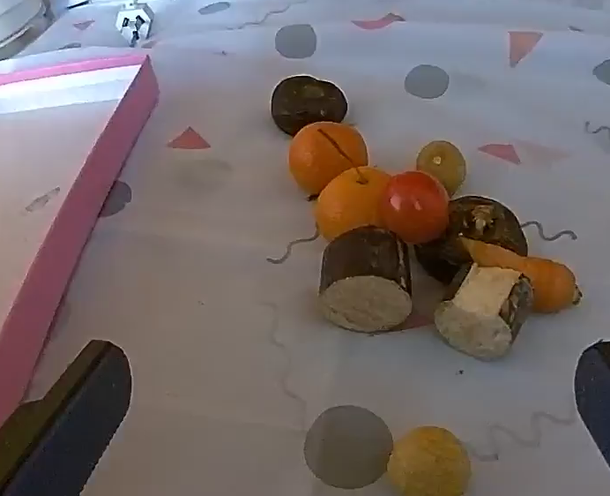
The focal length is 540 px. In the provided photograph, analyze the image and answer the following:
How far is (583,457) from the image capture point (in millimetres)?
163

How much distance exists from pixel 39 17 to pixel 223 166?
355mm

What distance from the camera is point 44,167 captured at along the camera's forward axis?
0.997 ft

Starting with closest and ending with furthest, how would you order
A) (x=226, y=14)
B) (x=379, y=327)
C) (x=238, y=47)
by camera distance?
(x=379, y=327) < (x=238, y=47) < (x=226, y=14)

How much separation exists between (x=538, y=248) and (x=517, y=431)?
0.095 m

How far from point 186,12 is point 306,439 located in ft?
1.343

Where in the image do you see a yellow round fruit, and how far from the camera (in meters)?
(426, 465), 0.154 meters

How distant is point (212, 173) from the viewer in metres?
0.291

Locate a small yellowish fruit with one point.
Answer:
(441, 165)

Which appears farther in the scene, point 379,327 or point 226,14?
point 226,14

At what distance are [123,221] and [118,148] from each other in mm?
51

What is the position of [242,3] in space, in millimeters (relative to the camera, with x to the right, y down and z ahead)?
(-59, -218, 454)

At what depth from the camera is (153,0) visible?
1.604 ft

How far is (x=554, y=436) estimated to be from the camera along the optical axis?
172 mm

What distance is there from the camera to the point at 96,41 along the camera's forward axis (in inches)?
17.21

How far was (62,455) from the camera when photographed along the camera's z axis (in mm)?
81

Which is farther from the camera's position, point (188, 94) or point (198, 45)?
point (198, 45)

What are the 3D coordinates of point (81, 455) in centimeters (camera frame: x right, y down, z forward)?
(-4.0, 3.8, 8.8)

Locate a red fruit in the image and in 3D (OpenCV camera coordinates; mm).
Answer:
[415, 205], at (43, -16, 207)

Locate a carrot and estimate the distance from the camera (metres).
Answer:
(538, 274), 0.200 metres

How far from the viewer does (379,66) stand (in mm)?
355
